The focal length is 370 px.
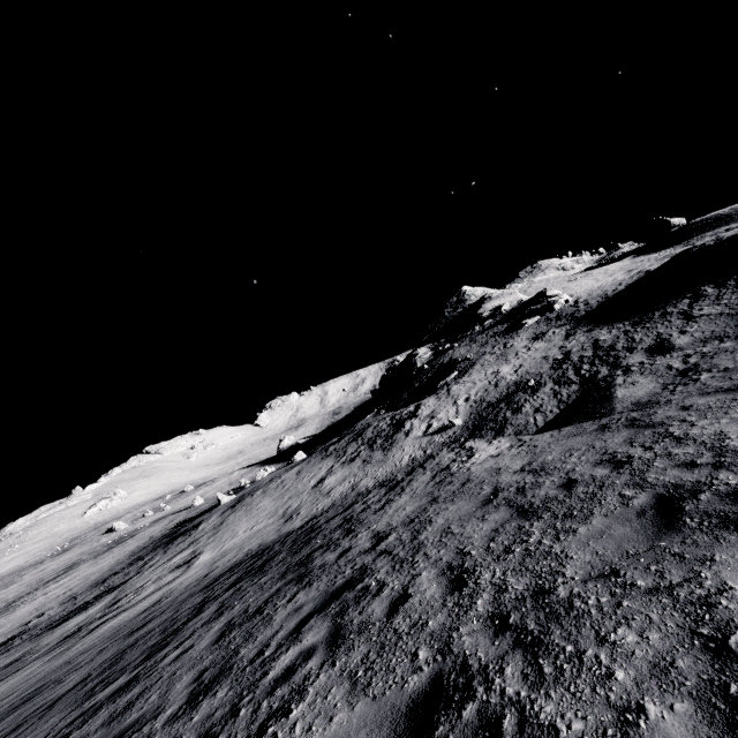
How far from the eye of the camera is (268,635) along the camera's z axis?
7020 mm

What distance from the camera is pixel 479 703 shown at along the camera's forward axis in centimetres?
348

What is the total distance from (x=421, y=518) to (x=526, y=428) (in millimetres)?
8271

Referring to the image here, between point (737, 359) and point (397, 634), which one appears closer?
point (397, 634)

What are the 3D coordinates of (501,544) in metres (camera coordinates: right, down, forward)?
(2.26, 3.01, 6.32)

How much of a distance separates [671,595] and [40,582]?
173 feet

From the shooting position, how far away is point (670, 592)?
369 centimetres

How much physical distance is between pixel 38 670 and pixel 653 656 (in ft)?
63.7

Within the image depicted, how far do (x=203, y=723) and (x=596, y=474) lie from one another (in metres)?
7.70

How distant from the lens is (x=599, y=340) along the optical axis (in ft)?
70.0

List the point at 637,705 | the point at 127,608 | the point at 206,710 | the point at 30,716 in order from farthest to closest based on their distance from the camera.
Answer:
the point at 127,608, the point at 30,716, the point at 206,710, the point at 637,705

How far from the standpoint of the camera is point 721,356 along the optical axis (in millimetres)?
11773

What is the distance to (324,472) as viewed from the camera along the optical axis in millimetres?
25125

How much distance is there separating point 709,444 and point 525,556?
3842 mm

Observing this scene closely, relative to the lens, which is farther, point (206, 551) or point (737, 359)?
point (206, 551)

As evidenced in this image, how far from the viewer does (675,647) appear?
311cm

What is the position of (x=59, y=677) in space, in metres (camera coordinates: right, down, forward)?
(-9.39, 9.36, 11.20)

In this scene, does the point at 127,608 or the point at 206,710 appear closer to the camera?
the point at 206,710

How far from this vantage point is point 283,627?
7043 millimetres

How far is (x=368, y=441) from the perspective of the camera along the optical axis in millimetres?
27250

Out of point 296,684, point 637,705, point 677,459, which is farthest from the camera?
point 677,459

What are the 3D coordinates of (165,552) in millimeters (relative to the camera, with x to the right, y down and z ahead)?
(-13806, 12477, 25031)

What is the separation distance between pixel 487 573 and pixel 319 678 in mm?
2755
